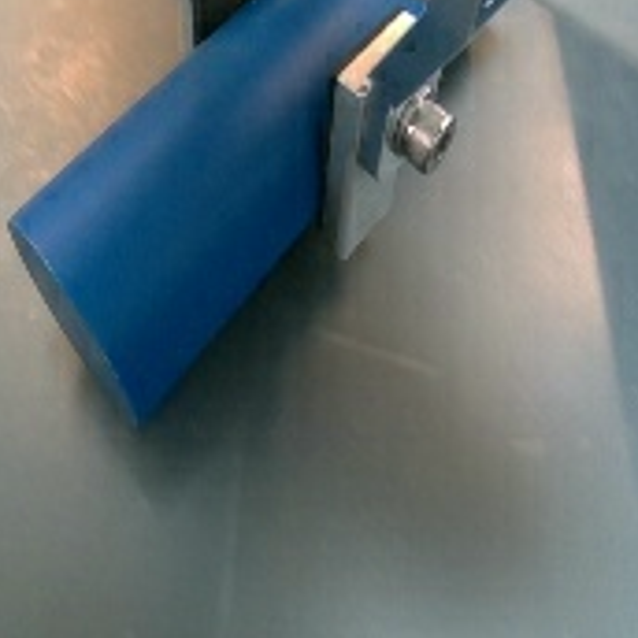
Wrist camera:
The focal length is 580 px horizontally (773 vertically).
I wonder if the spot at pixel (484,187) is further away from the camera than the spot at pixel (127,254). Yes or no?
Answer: Yes.
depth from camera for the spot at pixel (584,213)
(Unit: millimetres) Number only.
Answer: 166
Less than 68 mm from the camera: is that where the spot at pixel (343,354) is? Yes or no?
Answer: No.
